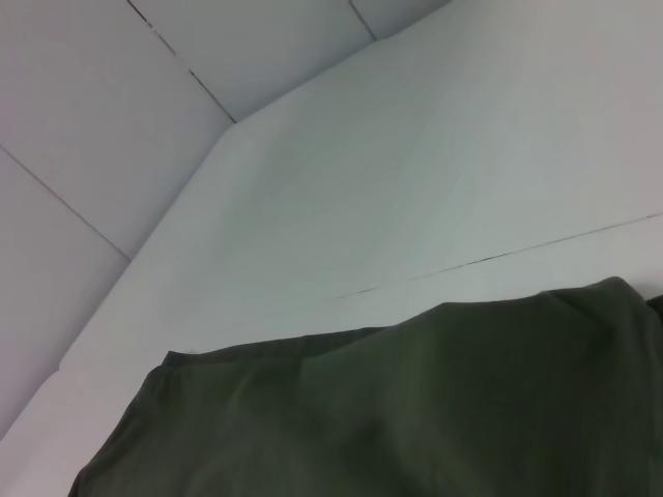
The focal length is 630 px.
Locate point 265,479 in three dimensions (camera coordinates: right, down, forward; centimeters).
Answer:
(-4.9, 15.6, 43.1)

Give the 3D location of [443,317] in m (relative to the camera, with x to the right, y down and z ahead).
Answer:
(0.060, 0.037, 0.354)

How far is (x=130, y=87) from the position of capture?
1.122 meters

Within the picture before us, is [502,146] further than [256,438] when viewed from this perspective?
Yes

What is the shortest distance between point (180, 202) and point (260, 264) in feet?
1.527

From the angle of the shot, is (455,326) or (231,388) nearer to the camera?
(455,326)

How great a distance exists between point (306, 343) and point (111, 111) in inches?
29.24

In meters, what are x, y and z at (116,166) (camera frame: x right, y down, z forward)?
(-0.377, -0.146, 1.080)

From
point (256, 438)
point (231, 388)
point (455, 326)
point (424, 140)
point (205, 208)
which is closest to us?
point (455, 326)

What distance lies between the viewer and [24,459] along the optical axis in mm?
750

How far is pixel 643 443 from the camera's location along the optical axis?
27.5cm

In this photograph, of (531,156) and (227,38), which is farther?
(227,38)

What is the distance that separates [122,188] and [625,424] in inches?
37.65

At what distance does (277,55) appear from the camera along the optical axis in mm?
1111

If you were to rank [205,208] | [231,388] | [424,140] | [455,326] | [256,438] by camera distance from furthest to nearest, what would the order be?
[205,208], [424,140], [231,388], [256,438], [455,326]

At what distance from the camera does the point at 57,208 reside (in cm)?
99.1

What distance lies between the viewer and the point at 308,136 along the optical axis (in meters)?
0.911

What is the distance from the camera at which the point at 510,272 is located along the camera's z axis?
1.390 ft

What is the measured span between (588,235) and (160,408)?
414 millimetres

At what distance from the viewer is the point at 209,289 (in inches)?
29.38

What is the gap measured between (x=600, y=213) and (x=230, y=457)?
314 mm

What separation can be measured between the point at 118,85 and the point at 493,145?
2.561ft

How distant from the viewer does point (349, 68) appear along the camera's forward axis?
101.1cm
